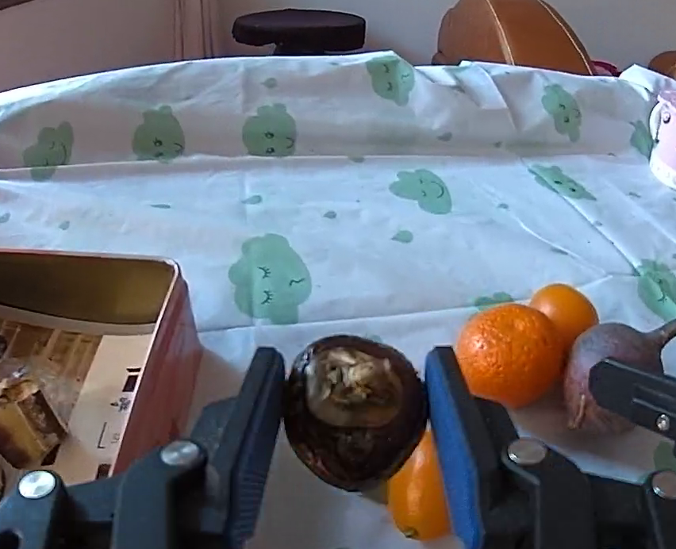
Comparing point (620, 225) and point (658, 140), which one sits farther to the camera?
point (658, 140)

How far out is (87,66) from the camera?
1480 mm

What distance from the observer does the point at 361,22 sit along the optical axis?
1.885 metres

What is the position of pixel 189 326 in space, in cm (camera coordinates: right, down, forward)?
(-6.2, 2.2, 19.6)

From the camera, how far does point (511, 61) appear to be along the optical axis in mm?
1166

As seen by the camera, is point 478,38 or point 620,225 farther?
point 478,38

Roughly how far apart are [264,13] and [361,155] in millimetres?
2037

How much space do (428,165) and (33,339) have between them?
1.017 feet

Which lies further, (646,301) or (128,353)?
(646,301)

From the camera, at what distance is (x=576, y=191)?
1.178 feet

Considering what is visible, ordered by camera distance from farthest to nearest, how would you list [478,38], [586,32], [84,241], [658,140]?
[586,32], [478,38], [658,140], [84,241]

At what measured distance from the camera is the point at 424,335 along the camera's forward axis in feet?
0.760

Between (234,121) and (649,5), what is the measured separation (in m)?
2.684

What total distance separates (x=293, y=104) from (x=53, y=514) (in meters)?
0.369

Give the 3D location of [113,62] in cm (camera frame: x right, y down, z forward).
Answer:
(-89.3, -81.4, 162.7)

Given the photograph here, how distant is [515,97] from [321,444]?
0.414 meters

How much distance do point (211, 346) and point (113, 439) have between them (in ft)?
0.216

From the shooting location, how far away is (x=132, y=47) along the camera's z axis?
5.695 feet

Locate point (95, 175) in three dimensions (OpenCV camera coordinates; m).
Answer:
(-0.186, -0.072, 0.332)

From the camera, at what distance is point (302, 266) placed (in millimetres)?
268

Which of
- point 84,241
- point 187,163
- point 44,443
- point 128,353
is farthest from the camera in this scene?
point 187,163

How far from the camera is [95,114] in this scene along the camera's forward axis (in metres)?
0.353

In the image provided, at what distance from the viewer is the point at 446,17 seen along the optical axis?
181.6 centimetres
